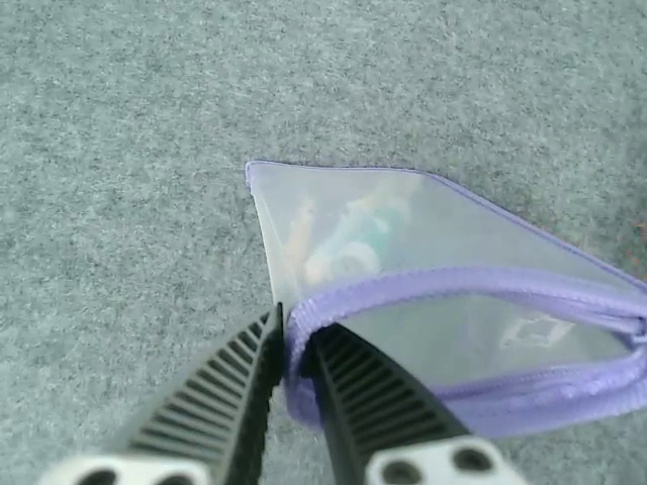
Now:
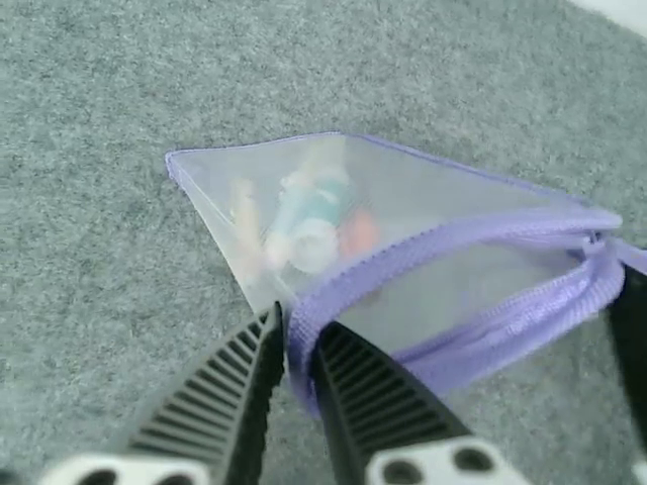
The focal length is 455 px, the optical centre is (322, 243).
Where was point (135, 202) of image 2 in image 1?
[222, 227]
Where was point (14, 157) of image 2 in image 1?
[114, 190]
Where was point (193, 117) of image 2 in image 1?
[272, 144]
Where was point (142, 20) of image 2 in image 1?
[221, 56]
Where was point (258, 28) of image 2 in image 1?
[329, 54]
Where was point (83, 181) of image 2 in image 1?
[175, 209]
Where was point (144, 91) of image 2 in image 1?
[226, 122]
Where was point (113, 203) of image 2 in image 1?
[202, 229]
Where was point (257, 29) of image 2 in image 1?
[328, 55]
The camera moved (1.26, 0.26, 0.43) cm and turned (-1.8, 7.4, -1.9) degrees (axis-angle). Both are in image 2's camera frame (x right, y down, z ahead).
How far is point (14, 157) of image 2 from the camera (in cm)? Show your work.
Same point in image 1: (114, 190)
Lens distortion: small
Corrected for the turn = (114, 190) rotated by (1.8, -7.4, 1.9) degrees = (39, 163)
Parallax in x = 39 − 14 = 25 px
Pixels from centre = 39 − 322 = -283 px
Depth = (focal length × move right − pixels from centre × move ahead) / parallax = (455 × 1.26 − (-283) × 0.43) / 25 = (573.3 − (-121.69)) / 25 = 694.99 / 25 = 27.8 cm
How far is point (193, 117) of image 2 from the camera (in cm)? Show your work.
Same point in image 1: (272, 144)
Lens distortion: small
Corrected for the turn = (272, 144) rotated by (1.8, -7.4, 1.9) degrees = (214, 124)
Parallax in x = 214 − 193 = 21 px
Pixels from centre = 214 − 322 = -108 px
Depth = (focal length × move right − pixels from centre × move ahead) / parallax = (455 × 1.26 − (-108) × 0.43) / 21 = (573.3 − (-46.44)) / 21 = 619.74 / 21 = 29.5 cm
